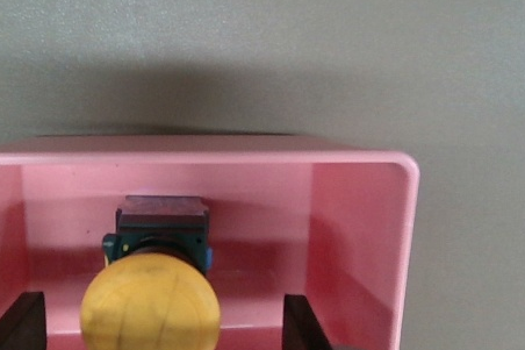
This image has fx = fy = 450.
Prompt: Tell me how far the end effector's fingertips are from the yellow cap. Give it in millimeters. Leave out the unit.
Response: 47

